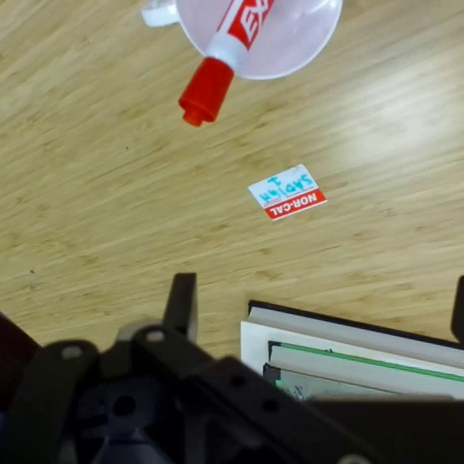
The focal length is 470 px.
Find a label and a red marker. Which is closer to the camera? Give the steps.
Label: pixel (287, 194), depth ~ 37.0 cm
Red marker: pixel (232, 40), depth ~ 20.3 cm
Comparison: 20.3 < 37.0
Closer: red marker
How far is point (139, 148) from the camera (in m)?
0.375
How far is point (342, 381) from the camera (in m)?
0.490
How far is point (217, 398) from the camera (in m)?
0.087
